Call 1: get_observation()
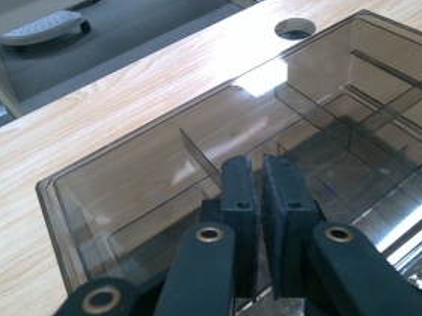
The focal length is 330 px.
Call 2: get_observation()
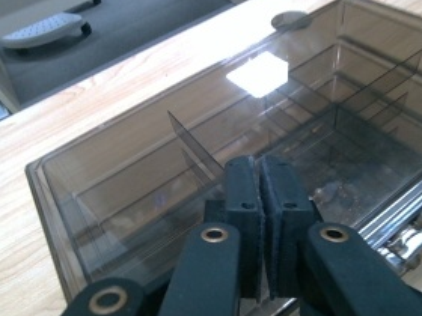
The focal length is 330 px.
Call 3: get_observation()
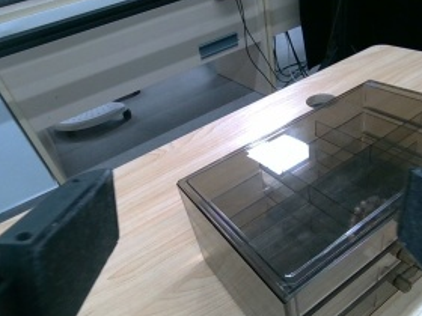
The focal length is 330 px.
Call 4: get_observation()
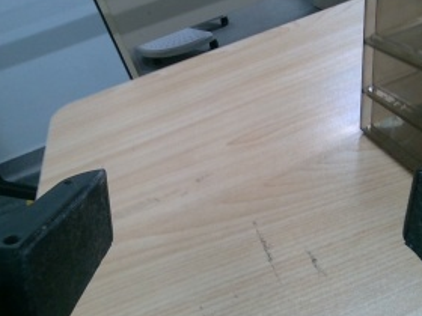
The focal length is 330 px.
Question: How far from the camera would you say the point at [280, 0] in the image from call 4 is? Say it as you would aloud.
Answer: two thousand eighty-three millimetres

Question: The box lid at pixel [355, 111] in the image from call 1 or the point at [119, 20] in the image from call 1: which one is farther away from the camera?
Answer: the point at [119, 20] in the image from call 1

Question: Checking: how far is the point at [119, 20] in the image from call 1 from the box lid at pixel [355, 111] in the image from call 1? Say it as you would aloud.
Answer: one thousand six hundred fifty-eight millimetres

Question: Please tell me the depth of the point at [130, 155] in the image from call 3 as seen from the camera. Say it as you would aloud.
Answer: one thousand five hundred sixty-two millimetres

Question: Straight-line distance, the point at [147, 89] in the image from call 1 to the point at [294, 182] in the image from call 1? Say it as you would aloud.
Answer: three hundred three millimetres

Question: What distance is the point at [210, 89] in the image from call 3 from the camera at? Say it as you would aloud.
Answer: one thousand nine hundred seventy millimetres

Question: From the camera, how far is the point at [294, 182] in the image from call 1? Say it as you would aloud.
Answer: ninety millimetres

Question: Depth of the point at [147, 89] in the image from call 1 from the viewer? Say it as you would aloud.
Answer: three hundred sixty-six millimetres

